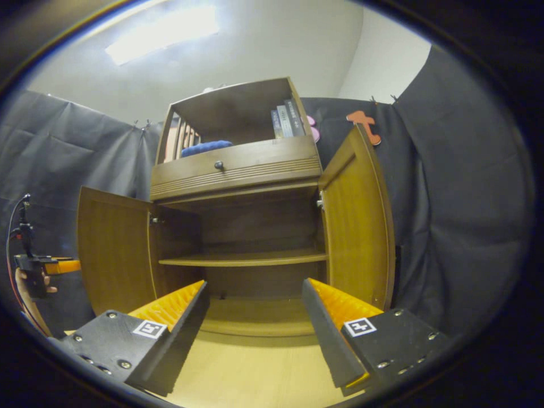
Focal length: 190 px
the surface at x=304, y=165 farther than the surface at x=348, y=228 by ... 17.0 cm
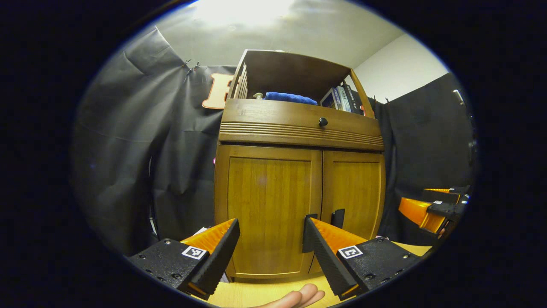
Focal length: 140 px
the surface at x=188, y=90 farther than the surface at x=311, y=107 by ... 28.1 cm
